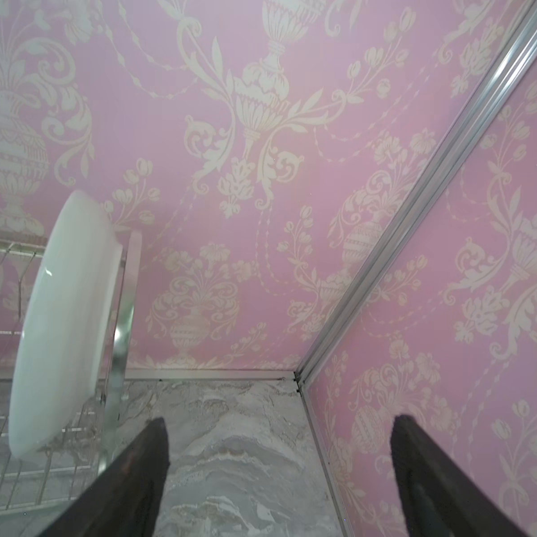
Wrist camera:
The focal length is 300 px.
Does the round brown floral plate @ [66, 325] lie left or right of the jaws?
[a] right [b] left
[b]
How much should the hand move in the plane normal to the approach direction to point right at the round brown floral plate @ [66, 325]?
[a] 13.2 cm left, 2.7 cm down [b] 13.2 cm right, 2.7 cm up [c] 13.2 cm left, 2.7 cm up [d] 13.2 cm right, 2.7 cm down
[a]
